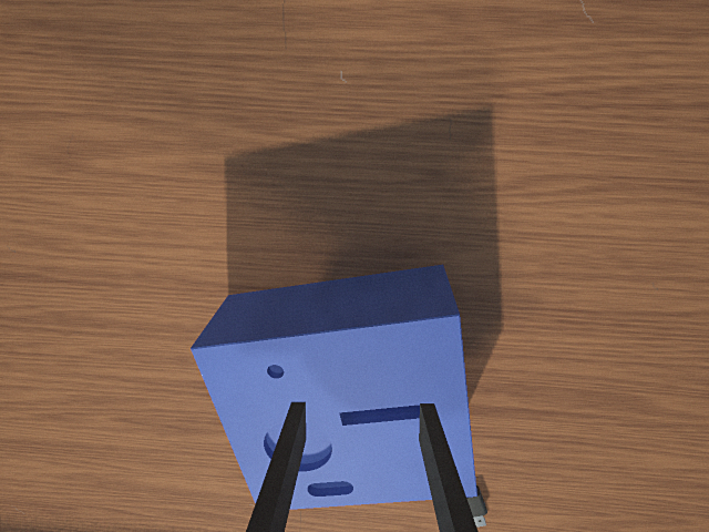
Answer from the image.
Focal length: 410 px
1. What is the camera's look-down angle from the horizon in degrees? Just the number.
65
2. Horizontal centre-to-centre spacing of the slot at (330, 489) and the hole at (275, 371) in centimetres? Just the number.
7
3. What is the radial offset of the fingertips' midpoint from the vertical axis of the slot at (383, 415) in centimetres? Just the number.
4
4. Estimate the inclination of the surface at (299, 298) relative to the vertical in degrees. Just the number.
0
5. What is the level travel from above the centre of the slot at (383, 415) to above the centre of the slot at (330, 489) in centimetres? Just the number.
5
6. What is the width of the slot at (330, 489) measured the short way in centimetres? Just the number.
1
